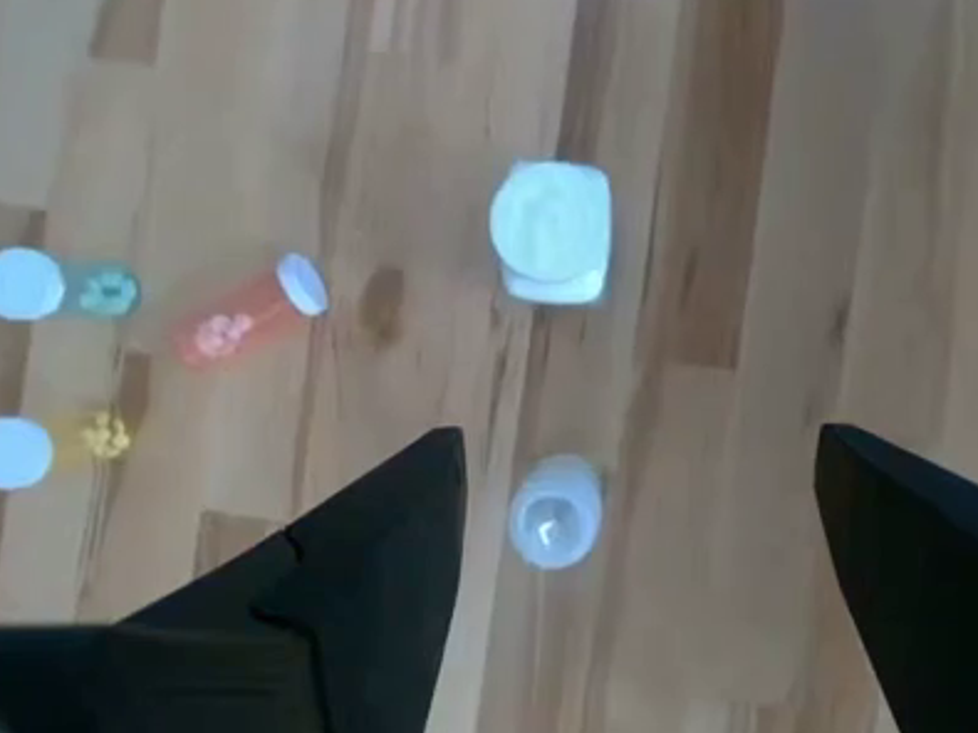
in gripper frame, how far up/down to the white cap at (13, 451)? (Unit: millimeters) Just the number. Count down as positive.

+99

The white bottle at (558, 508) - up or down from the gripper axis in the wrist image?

down

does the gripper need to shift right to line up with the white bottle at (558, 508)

No

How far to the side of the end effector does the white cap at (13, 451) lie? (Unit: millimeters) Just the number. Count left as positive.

+230

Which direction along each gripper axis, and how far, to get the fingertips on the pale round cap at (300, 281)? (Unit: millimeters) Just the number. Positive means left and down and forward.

(+123, +42, +213)

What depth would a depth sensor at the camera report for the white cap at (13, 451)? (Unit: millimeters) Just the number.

307

